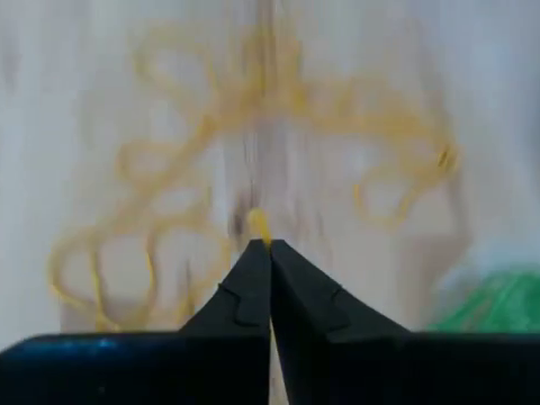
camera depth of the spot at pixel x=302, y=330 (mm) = 74
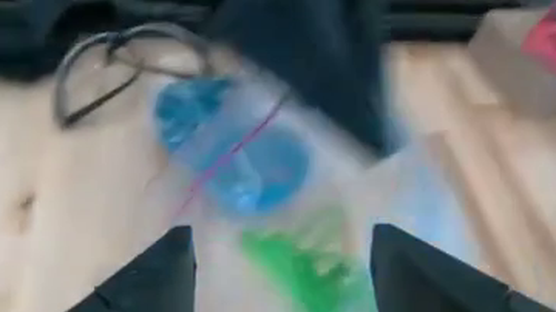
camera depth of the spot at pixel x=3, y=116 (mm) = 402
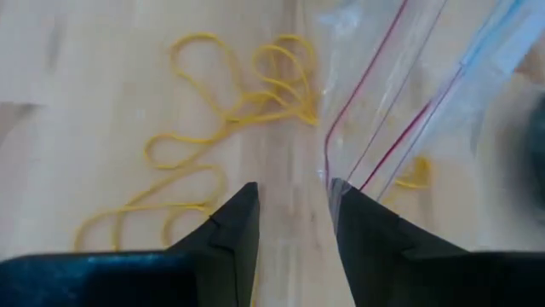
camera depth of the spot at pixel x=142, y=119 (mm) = 183
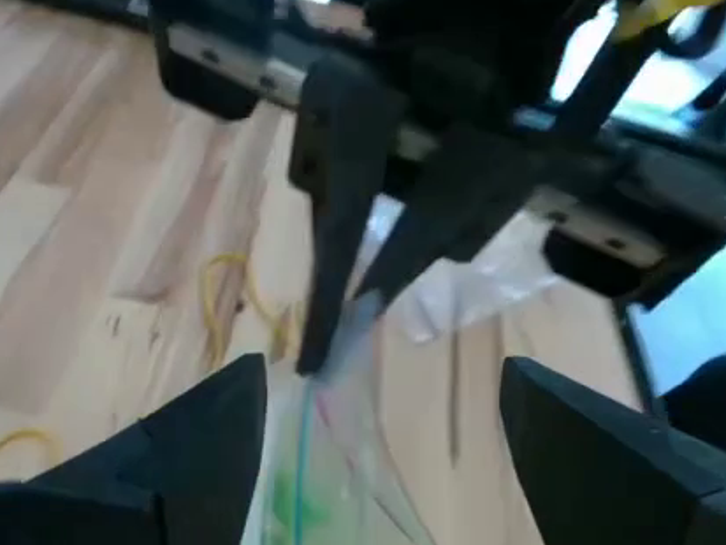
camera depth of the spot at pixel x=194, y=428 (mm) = 71
